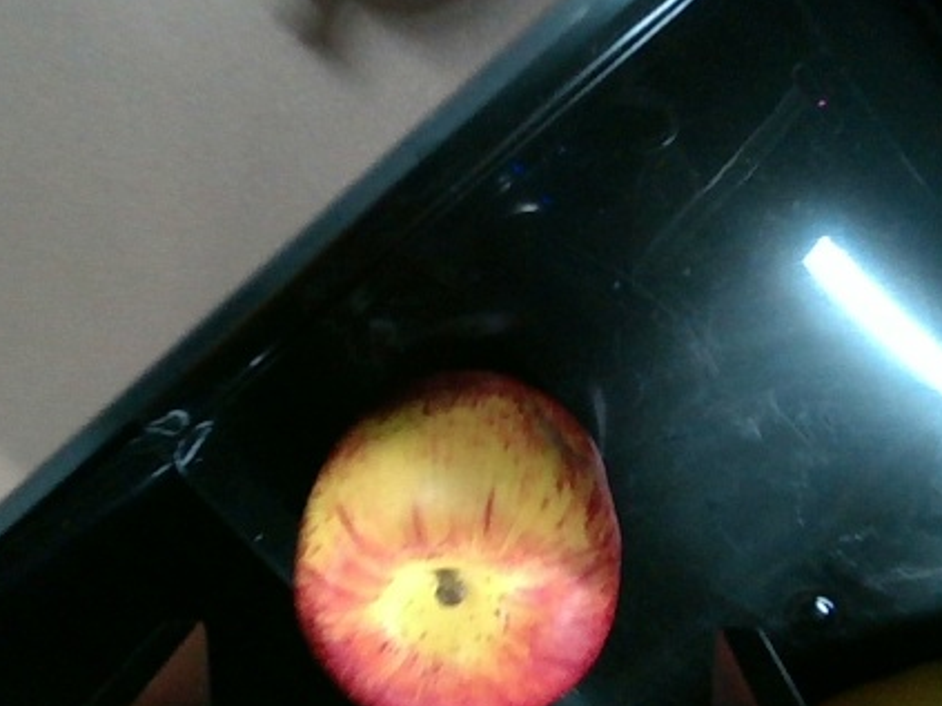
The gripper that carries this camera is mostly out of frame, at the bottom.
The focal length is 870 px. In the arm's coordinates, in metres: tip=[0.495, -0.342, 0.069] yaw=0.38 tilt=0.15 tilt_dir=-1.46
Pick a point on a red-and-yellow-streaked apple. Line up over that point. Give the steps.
Red-and-yellow-streaked apple: pixel (459, 551)
Spot straight below the gripper: (462, 667)
Offset right in the image ≈ 0.001 m
Offset up in the image ≈ 0.027 m
Image right, in the arm's axes = (cos(yaw), sin(yaw)) = (cos(0.38), sin(0.38)) = (0.929, 0.371)
Image up, in the arm's axes = (-sin(yaw), cos(yaw)) = (-0.371, 0.929)
Move = offset right * image right + offset up * image up = 0.001 * (0.929, 0.371) + 0.027 * (-0.371, 0.929) = (-0.009, 0.025) m
Target = tip + move = (0.495, -0.342) + (-0.009, 0.025) = (0.486, -0.317) m
Length of the move = sqrt((-0.009)^2 + 0.025^2) = 0.027 m
Already lined up (within 0.02 m)? 0.027 >= 0.02, so no
